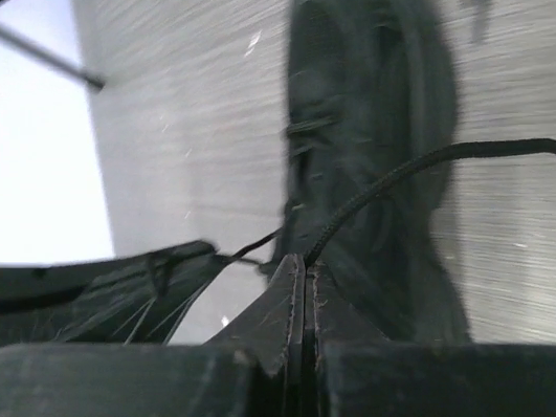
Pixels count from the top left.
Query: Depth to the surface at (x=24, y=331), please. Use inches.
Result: 7.9 in
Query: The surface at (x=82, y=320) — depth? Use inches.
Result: 8.3 in
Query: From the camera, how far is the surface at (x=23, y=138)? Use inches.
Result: 28.4 in
